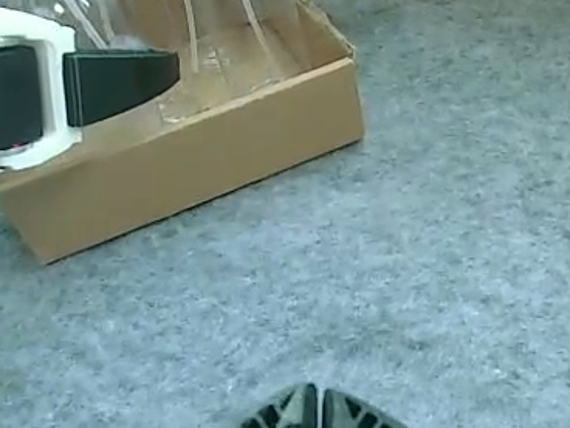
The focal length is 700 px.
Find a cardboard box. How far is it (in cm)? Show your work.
Pixel: (140, 171)
Endpoints: (26, 243), (354, 55)
Size in the image = sqrt((354 - 26)**2 + (243 - 55)**2) = 378 px
Physical size ~ 15.4 cm
Distance = focal length * physical size / size in the image = 700 * 15.4 / 378 = 28.5 cm
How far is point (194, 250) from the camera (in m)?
0.285
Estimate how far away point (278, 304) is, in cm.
25.8
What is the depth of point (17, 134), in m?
0.225
